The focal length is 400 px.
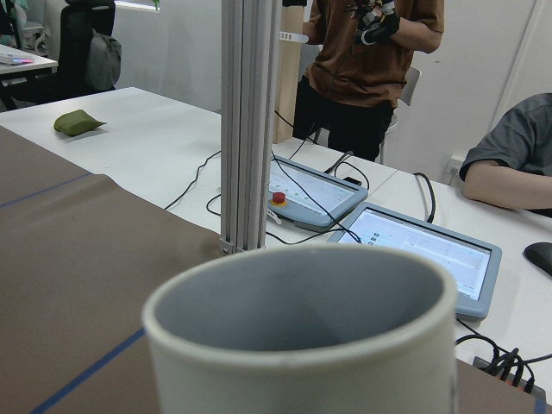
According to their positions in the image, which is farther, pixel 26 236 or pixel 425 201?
pixel 425 201

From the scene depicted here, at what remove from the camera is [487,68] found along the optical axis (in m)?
1.980

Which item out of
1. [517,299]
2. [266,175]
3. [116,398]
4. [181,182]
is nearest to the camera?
[116,398]

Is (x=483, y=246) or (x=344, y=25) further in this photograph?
(x=344, y=25)

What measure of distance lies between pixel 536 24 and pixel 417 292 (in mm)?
2204

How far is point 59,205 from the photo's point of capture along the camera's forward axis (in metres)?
0.685

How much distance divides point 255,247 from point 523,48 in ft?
6.351

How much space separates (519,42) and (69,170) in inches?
79.35

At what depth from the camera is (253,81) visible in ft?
1.465

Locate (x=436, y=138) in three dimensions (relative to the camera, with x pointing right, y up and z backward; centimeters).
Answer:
(89.8, 37.8, -224.3)

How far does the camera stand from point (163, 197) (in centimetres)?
93.8

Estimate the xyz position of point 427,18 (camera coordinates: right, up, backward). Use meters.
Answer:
(0.493, 0.615, -1.308)

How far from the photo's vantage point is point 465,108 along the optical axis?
2.106 meters

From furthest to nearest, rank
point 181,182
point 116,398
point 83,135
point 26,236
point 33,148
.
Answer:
point 83,135 → point 181,182 → point 33,148 → point 26,236 → point 116,398

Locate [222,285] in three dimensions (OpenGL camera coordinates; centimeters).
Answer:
(-2.0, -2.9, -14.4)

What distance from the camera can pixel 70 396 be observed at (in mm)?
394

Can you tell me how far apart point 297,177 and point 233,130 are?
524mm

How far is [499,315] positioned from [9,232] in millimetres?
806

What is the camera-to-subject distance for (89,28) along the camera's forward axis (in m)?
2.351

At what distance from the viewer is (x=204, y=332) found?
139 mm

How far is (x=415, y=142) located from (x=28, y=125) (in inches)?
75.21

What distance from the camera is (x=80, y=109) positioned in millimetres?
1419

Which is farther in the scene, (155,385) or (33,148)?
(33,148)
